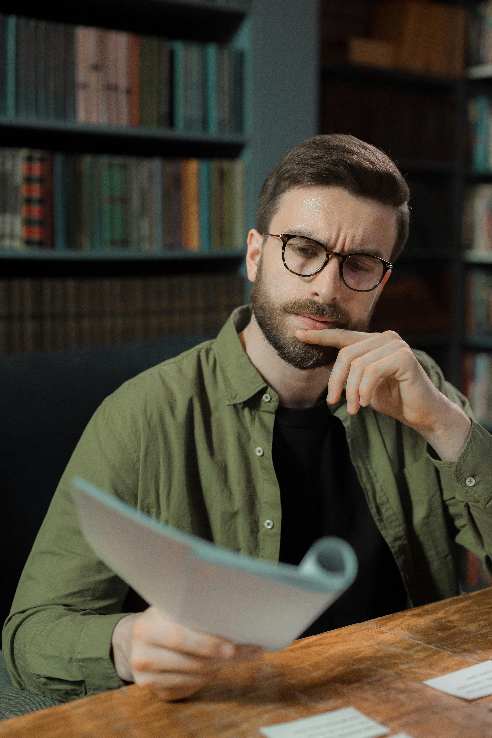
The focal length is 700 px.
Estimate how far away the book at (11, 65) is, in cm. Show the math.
Opposite edges: (11, 15), (11, 115)
Actual size ≈ 29.1 cm
Size in pixels = 115 - 15 = 100 px
Distance = focal length · actual size / size in pixels = 700 · 29.1 / 100 = 203.7 cm
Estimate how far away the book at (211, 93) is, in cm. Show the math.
Opposite edges: (211, 44), (211, 132)
Actual size ≈ 30.1 cm
Size in pixels = 132 - 44 = 88 px
Distance = focal length · actual size / size in pixels = 700 · 30.1 / 88 = 239.4 cm
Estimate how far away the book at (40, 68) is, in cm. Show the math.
Opposite edges: (41, 22), (40, 115)
Actual size ≈ 27.7 cm
Size in pixels = √((41 - 40)² + (115 - 22)²) = 93 px
Distance = focal length · actual size / size in pixels = 700 · 27.7 / 93 = 208.5 cm
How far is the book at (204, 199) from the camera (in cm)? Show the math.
Opposite edges: (204, 159), (204, 250)
Actual size ≈ 31.5 cm
Size in pixels = 250 - 159 = 91 px
Distance = focal length · actual size / size in pixels = 700 · 31.5 / 91 = 242.3 cm
